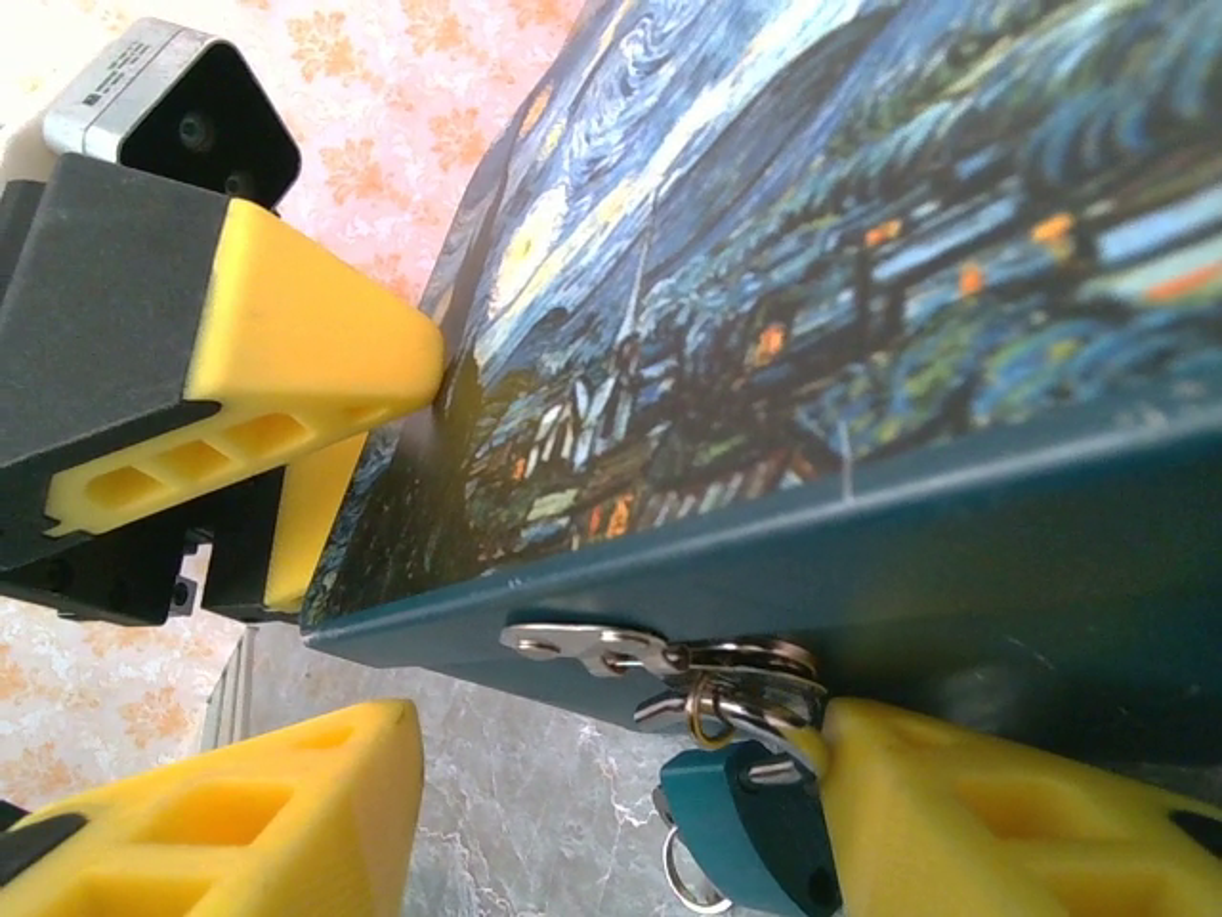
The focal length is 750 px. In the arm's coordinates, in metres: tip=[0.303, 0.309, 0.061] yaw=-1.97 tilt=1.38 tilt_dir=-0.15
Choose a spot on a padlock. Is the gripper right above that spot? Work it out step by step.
Padlock: at (736, 841)
Where the gripper would land: (706, 763)
Error right in the image ≈ -0.001 m
Error up in the image ≈ -0.008 m
Image right, in the arm's axes = (cos(yaw), sin(yaw)) = (cos(-1.97), sin(-1.97)) = (-0.389, -0.921)
Image up, in the arm's axes = (-sin(yaw), cos(yaw)) = (0.921, -0.389)
Move = error right × image right + error up × image up = -0.001 × (-0.389, -0.921) + (-0.008) × (0.921, -0.389) = (-0.007, 0.004) m
New position = tip + move = (0.303, 0.309) + (-0.007, 0.004) = (0.296, 0.313) m
Distance to move = √((-0.007)² + 0.004²) = 0.008 m
Lined up (within 0.02 m)? 0.008 < 0.02, so yes
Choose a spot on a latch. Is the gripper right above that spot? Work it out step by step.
Latch: at (592, 650)
Where the gripper would land: (706, 763)
Error right in the image ≈ 0.019 m (measured in the arm's xy plane; from this camera angle, the point appears left of the landing spot)
Error up in the image ≈ -0.003 m
Image right, in the arm's axes = (cos(yaw), sin(yaw)) = (cos(-1.97), sin(-1.97)) = (-0.389, -0.921)
Image up, in the arm's axes = (-sin(yaw), cos(yaw)) = (0.921, -0.389)
Move = error right × image right + error up × image up = 0.019 × (-0.389, -0.921) + (-0.003) × (0.921, -0.389) = (-0.010, -0.016) m
New position = tip + move = (0.303, 0.309) + (-0.010, -0.016) = (0.293, 0.293) m
Distance to move = √((-0.010)² + (-0.016)²) = 0.019 m
Lined up (within 0.02 m)? 0.019 < 0.02, so yes
